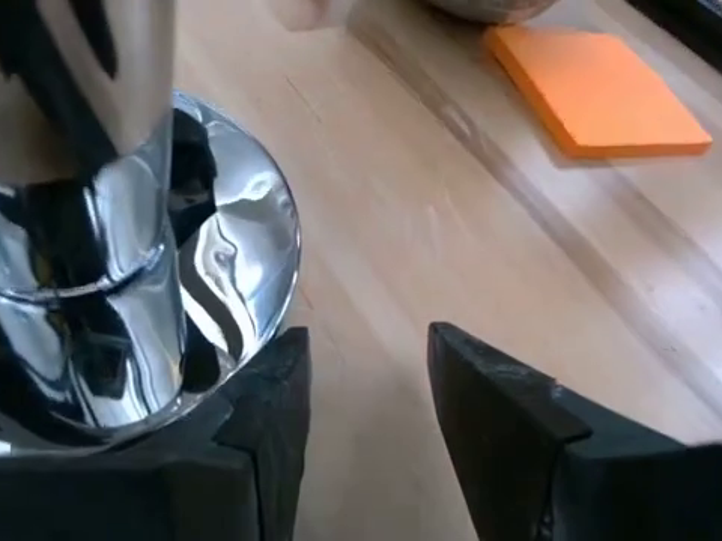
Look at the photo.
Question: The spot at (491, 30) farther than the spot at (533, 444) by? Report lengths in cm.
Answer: 15.2

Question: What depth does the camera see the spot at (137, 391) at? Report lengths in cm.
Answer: 7.9

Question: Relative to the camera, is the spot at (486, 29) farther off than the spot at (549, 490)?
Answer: yes

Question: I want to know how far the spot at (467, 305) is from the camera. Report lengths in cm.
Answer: 13.7

